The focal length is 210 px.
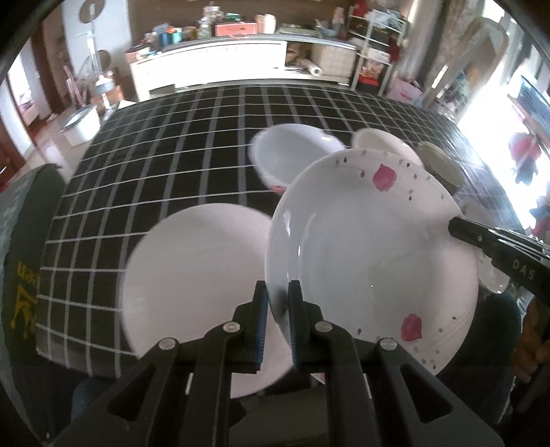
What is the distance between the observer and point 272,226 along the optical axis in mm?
128

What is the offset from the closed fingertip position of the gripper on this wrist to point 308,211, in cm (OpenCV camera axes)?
(2.3, -4.8, 2.2)

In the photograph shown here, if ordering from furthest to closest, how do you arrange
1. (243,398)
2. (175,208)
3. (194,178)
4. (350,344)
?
(194,178) > (175,208) > (243,398) > (350,344)

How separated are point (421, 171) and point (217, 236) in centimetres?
20.5

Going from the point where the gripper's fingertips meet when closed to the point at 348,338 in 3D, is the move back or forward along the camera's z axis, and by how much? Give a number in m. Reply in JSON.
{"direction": "back", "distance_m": 0.061}

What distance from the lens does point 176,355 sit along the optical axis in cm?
5.9

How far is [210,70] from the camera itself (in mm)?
1164

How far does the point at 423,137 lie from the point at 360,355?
1.805 feet

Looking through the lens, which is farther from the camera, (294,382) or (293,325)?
(294,382)

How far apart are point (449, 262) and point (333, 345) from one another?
16.6cm

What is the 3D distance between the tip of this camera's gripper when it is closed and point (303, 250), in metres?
0.032

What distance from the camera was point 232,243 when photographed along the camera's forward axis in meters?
0.198

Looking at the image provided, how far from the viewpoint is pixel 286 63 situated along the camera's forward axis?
52.00 inches

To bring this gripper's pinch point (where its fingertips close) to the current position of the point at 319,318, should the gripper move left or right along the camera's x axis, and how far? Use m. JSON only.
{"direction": "right", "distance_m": 0.019}

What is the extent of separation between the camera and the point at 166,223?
0.186 m

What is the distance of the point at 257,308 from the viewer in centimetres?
9.2

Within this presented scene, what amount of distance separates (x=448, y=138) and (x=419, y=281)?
58.2cm

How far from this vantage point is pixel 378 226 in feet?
0.539

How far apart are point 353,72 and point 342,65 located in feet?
0.380

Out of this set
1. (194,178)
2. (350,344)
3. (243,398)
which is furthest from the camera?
(194,178)

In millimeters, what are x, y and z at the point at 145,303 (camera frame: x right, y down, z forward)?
(-120, 66, 155)

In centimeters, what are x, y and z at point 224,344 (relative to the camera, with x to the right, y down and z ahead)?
(-1.9, 4.1, 6.6)

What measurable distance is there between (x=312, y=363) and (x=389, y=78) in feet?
7.006

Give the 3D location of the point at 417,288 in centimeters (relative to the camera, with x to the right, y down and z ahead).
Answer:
(12.4, 5.1, 15.3)

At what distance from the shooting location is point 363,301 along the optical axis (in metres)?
0.146

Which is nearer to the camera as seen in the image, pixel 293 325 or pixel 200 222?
pixel 293 325

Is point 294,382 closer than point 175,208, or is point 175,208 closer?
point 294,382
